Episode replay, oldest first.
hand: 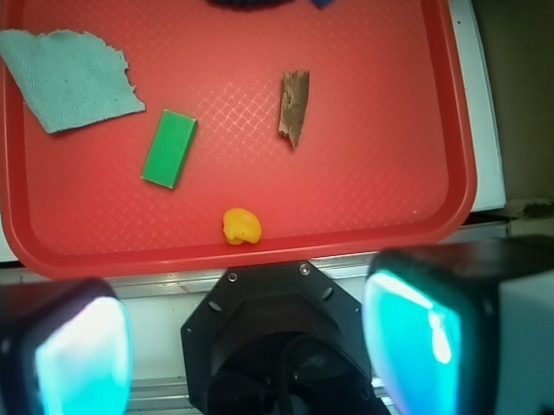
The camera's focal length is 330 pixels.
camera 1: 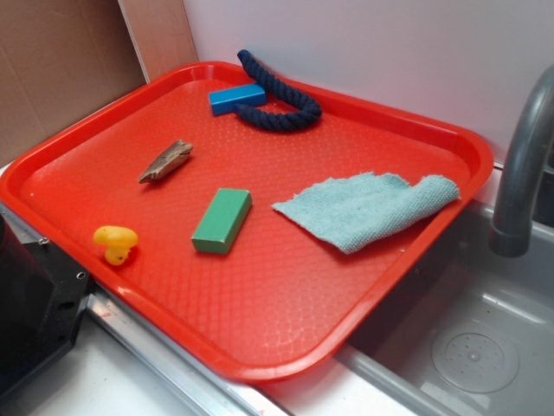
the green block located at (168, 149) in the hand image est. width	30 mm
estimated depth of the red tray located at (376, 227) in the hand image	277 mm
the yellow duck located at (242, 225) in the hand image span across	31 mm
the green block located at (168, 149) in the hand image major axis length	61 mm
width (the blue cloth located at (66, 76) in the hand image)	93 mm
